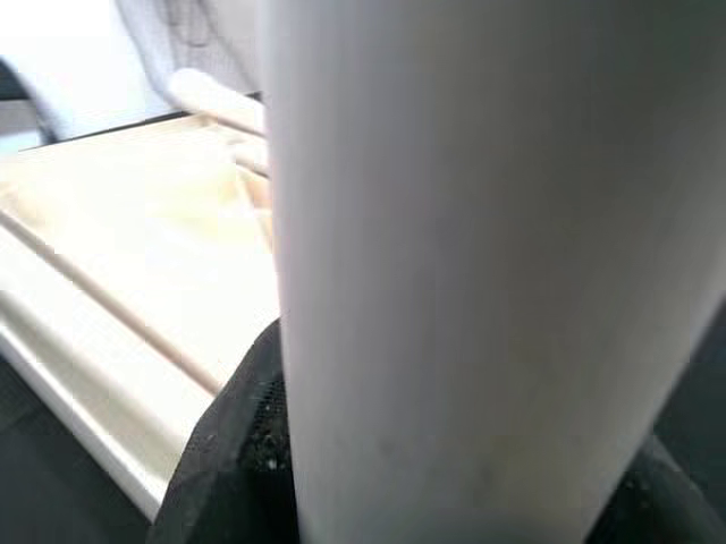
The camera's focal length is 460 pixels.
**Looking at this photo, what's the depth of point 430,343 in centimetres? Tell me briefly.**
5.0 centimetres from the camera.

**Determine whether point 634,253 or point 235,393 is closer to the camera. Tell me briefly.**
Should be point 634,253.

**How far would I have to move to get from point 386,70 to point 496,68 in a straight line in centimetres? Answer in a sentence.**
That's roughly 0.9 centimetres.

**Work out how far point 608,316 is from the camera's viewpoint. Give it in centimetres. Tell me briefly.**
4.8 centimetres, roughly.

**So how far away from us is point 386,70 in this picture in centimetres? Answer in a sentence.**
The depth is 4.0 centimetres.

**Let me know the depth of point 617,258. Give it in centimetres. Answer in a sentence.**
I'd estimate 4.5 centimetres.

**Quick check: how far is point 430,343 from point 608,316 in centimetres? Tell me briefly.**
Close to 1.9 centimetres.

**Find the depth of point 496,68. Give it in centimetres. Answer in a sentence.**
I'd estimate 3.8 centimetres.

